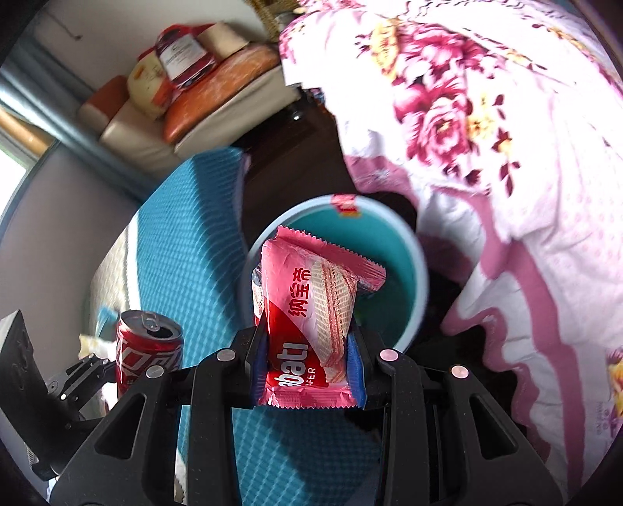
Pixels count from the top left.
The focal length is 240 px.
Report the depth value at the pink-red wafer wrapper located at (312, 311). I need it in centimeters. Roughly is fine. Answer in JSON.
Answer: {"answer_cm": 10}
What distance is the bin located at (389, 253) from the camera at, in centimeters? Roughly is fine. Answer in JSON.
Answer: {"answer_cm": 33}
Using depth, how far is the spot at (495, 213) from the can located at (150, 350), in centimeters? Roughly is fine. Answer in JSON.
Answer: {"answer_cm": 30}
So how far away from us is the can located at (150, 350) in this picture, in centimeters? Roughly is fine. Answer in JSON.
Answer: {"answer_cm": 13}
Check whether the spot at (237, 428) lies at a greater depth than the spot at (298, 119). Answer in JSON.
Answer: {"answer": false}
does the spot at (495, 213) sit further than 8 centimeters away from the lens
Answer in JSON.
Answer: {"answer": true}
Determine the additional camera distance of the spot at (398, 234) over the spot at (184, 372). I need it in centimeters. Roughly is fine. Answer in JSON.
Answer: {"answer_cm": 20}
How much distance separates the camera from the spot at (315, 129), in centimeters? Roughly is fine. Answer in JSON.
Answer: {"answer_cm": 109}
